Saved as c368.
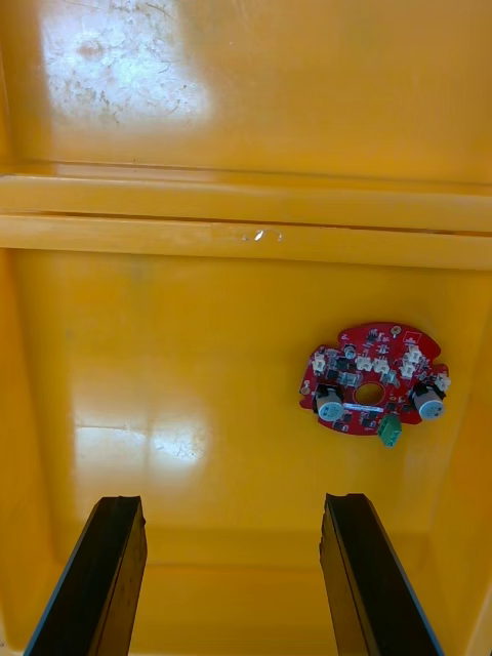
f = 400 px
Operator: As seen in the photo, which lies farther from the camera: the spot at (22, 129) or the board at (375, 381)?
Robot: the board at (375, 381)
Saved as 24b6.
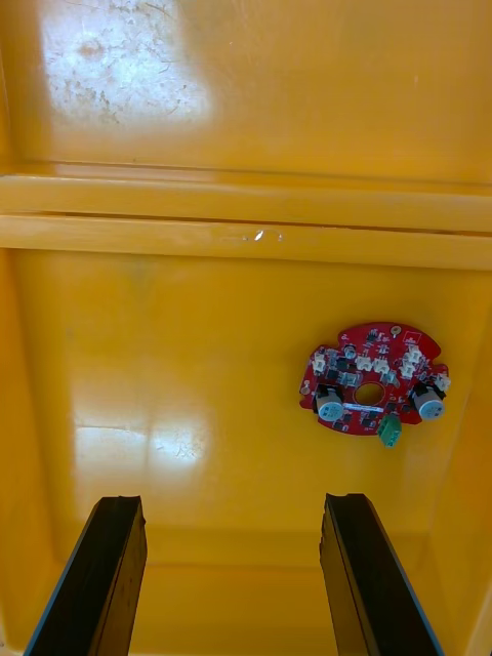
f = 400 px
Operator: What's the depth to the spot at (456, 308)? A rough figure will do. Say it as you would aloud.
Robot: two hundred fifty-three millimetres
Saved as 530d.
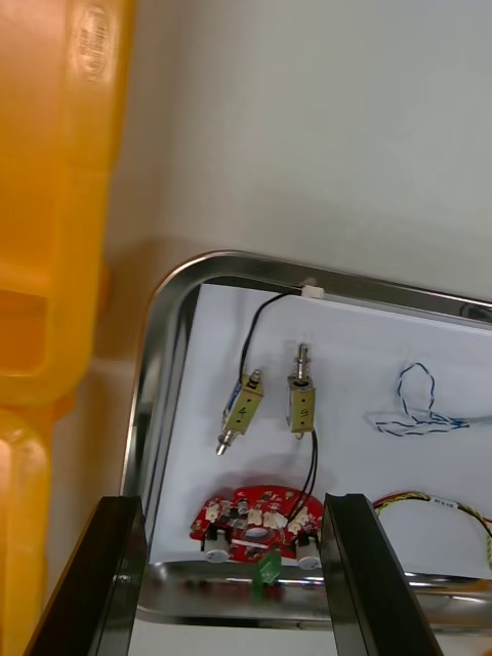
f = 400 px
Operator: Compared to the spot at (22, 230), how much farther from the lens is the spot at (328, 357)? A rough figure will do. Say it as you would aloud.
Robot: forty-three millimetres
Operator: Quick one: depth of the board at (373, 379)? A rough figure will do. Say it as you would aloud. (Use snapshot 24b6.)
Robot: two hundred sixty millimetres
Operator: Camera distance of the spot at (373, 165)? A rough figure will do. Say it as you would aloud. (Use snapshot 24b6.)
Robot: two hundred twenty-five millimetres
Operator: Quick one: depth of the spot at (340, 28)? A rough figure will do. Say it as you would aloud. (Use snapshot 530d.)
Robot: one hundred seventy-six millimetres
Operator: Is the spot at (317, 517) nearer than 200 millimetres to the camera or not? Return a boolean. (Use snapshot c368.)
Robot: false
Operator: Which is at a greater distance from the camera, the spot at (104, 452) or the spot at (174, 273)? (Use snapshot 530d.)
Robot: the spot at (104, 452)
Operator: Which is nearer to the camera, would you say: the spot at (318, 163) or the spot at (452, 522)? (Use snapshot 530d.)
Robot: the spot at (318, 163)
